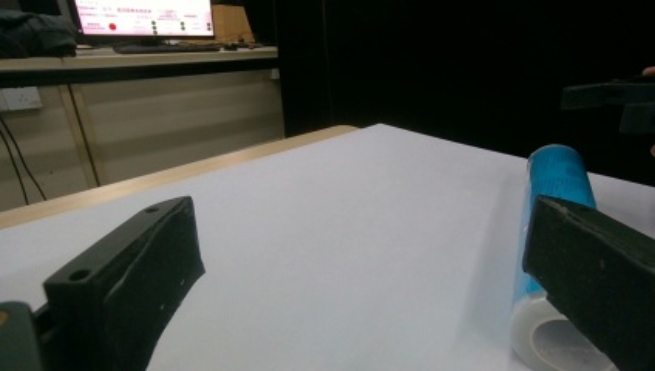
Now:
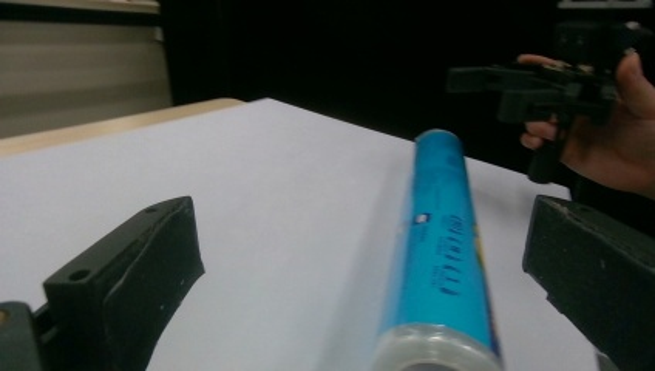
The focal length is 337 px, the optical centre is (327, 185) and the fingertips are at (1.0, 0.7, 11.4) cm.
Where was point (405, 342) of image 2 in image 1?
[537, 302]
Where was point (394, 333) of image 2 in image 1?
[528, 297]
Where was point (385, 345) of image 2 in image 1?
[520, 307]
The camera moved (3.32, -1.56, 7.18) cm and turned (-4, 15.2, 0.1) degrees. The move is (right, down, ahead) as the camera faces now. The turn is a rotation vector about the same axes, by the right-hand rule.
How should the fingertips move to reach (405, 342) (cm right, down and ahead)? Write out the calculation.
Match in image 1: (537, 302)
Lens distortion: small
Corrected for the turn = (537, 302) rotated by (4, -15.2, -0.1) degrees = (426, 264)
Parallax in y = 264 - 342 = -78 px
Pixels from centre = 264 - 185 = 79 px
Depth = (focal length · move down - pixels from centre · move ahead) / parallax = (337 · (-1.56) - 79 · 7.18) / (-78) = (-525.72 - 567.22) / (-78) = -1092.94 / (-78) = 14.0 cm
Right of the camera = (x - centre x) · depth / focal length = (405 - 327) · 14.0 / 337 = 3.2 cm
Down from the camera = (y - centre y) · depth / focal length = (342 - 185) · 14.0 / 337 = 6.5 cm
From the fingertips = (right, down, depth) - fingertips = (3.2, 6.5, 14.0) - (1.0, 0.7, 11.4) = (2.2, 5.8, 2.6) cm
Between the fingers? no
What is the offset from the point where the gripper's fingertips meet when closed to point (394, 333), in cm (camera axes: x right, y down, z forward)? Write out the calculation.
Match in image 1: (528, 297)
Lens distortion: small
Corrected for the turn = (528, 297) rotated by (4, -15.2, -0.1) degrees = (419, 261)
Parallax in y = 261 - 333 = -72 px
Pixels from centre = 261 - 185 = 76 px
Depth = (focal length · move down - pixels from centre · move ahead) / parallax = (337 · (-1.56) - 76 · 7.18) / (-72) = (-525.72 - 545.68) / (-72) = -1071.4 / (-72) = 14.9 cm
Right of the camera = (x - centre x) · depth / focal length = (394 - 327) · 14.9 / 337 = 3.0 cm
Down from the camera = (y - centre y) · depth / focal length = (333 - 185) · 14.9 / 337 = 6.5 cm
From the fingertips = (right, down, depth) - fingertips = (3.0, 6.5, 14.9) - (1.0, 0.7, 11.4) = (2.0, 5.8, 3.5) cm
Between the fingers? no
